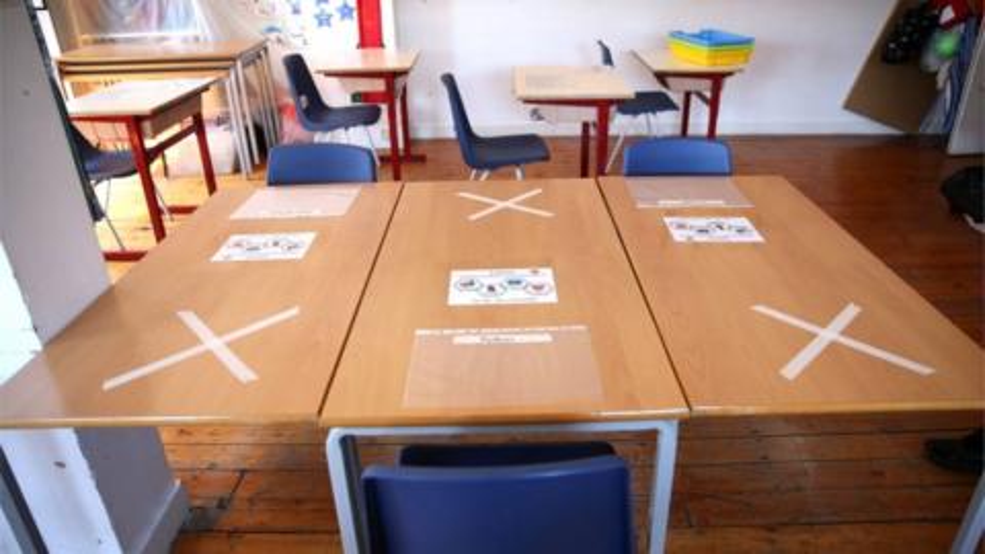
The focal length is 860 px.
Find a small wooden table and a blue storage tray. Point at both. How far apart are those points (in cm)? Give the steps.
Small wooden table: pixel (189, 66), depth ≈ 426.4 cm
Blue storage tray: pixel (713, 37), depth ≈ 405.1 cm
Offset in the image plane ≈ 255.4 cm
Depth offset = 426.4 − 405.1 = 21.3 cm
Distance = √(offset in the image plane² + depth offset²) = √(255.4² + 21.3²) = 256.3 cm
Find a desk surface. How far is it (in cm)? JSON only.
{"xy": [479, 370], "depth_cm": 160.0}
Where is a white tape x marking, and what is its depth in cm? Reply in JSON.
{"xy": [206, 347], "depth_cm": 167.2}
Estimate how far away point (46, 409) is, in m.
1.53
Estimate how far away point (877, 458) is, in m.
2.32
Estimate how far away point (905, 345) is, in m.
1.64
